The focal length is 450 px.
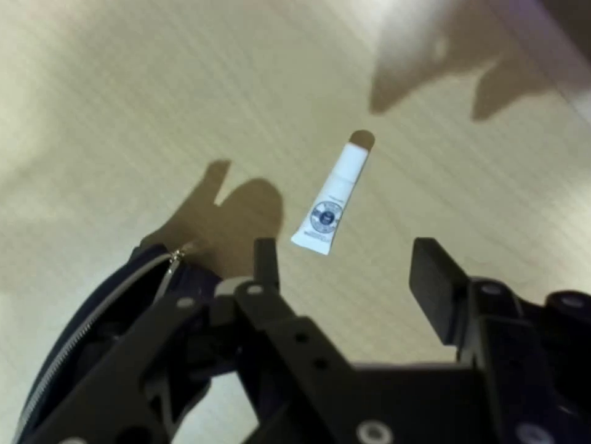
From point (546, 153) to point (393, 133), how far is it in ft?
0.284

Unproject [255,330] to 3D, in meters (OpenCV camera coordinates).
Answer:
(-0.010, 0.026, 0.106)

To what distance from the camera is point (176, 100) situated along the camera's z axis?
0.883 feet

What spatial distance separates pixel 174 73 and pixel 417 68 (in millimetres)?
141

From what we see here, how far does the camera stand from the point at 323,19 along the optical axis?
0.257 metres

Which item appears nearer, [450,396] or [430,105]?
[450,396]

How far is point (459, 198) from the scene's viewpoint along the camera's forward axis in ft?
0.901

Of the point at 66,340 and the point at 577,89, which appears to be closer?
the point at 66,340

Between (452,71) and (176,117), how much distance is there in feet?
0.530

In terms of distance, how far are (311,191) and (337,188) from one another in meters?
0.016

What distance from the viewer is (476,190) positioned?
0.273m

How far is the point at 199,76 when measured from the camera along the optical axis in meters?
0.266

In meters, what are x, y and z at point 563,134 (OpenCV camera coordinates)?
(0.150, -0.049, 0.265)

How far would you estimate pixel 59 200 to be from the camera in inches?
11.20

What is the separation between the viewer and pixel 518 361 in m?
0.093

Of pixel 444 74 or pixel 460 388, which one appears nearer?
pixel 460 388

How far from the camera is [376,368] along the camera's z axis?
100 mm

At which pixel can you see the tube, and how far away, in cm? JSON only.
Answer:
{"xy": [335, 199], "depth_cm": 27.8}
